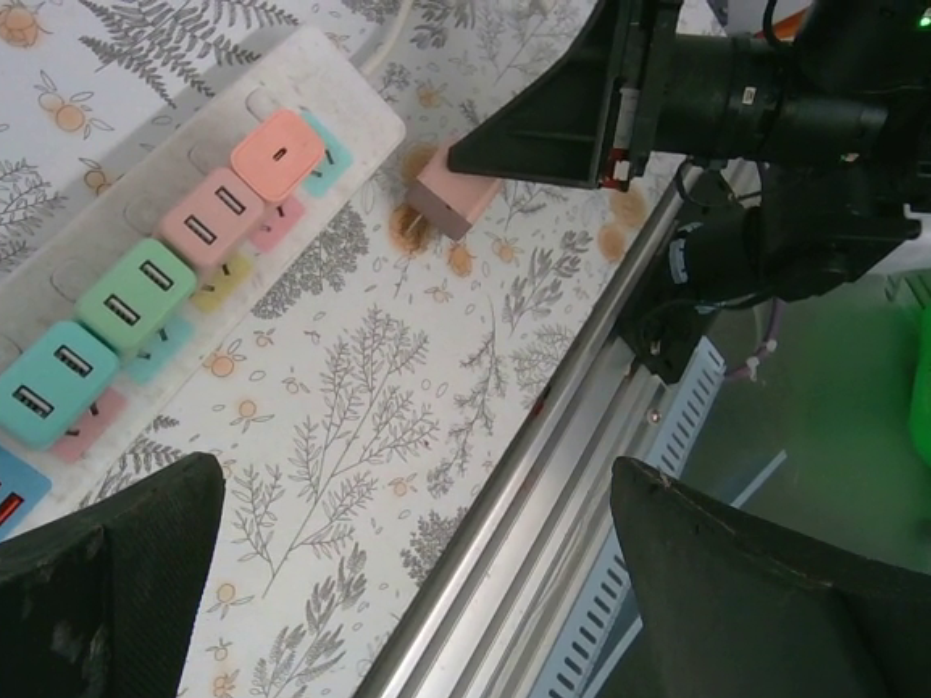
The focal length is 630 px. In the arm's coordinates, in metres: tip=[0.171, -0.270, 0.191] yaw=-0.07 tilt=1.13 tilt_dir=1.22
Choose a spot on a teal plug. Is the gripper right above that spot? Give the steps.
Teal plug: pixel (136, 297)
Going straight down, the gripper lands at: (227, 486)
Error right in the picture ≈ -0.055 m
Error up in the picture ≈ 0.063 m
Picture right, in the arm's axes = (cos(yaw), sin(yaw)) = (cos(-0.07), sin(-0.07)) = (0.998, -0.070)
Picture up, in the arm's axes = (-sin(yaw), cos(yaw)) = (0.070, 0.998)
Move = error right × picture right + error up × picture up = -0.055 × (0.998, -0.070) + 0.063 × (0.070, 0.998) = (-0.050, 0.067) m
Target = tip + move = (0.171, -0.270) + (-0.050, 0.067) = (0.121, -0.203) m
Distance to move = √((-0.050)² + 0.067²) = 0.084 m
Lined up (within 0.02 m)? 0.084 ≥ 0.02, so no
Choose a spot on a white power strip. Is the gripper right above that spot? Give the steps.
White power strip: pixel (305, 76)
Going straight down, the gripper lands at: (227, 486)
Error right in the picture ≈ 0.018 m
Error up in the picture ≈ 0.206 m
Picture right, in the arm's axes = (cos(yaw), sin(yaw)) = (cos(-0.07), sin(-0.07)) = (0.998, -0.070)
Picture up, in the arm's axes = (-sin(yaw), cos(yaw)) = (0.070, 0.998)
Move = error right × picture right + error up × picture up = 0.018 × (0.998, -0.070) + 0.206 × (0.070, 0.998) = (0.032, 0.204) m
Target = tip + move = (0.171, -0.270) + (0.032, 0.204) = (0.203, -0.066) m
Distance to move = √(0.032² + 0.204²) = 0.206 m
Lined up (within 0.02 m)? 0.206 ≥ 0.02, so no
